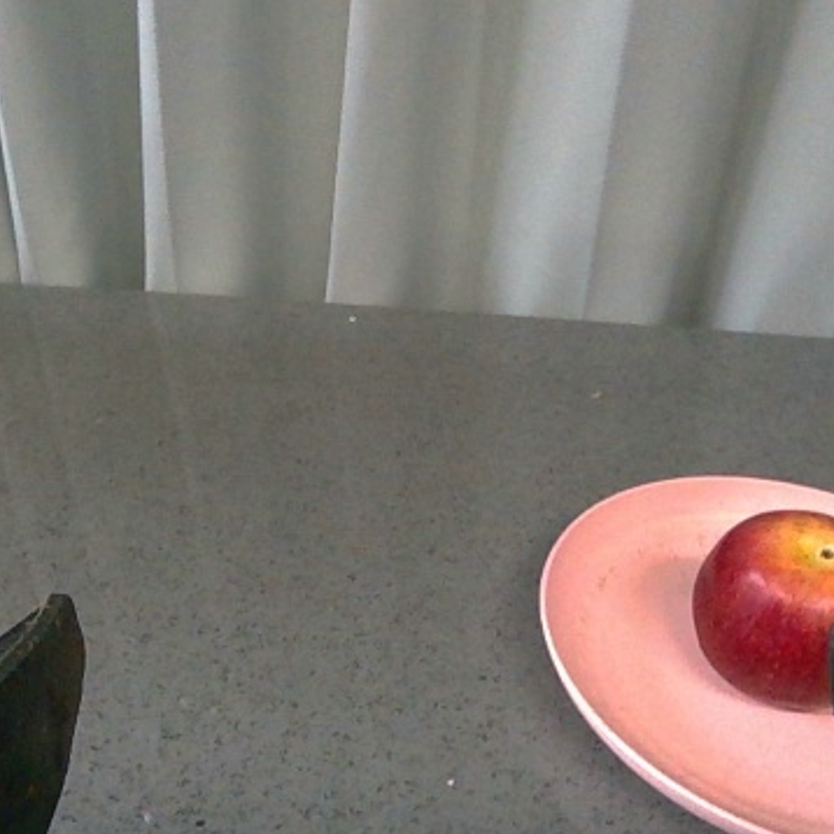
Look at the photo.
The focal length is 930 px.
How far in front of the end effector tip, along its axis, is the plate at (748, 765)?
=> about 0.178 m
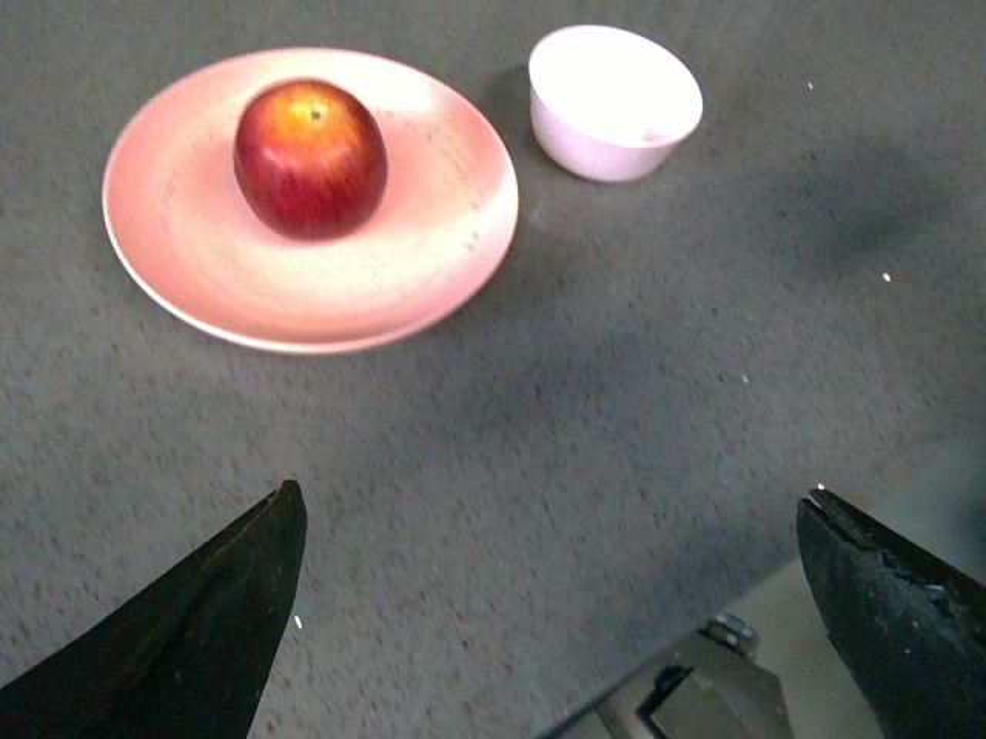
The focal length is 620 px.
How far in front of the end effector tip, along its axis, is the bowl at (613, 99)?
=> about 0.421 m
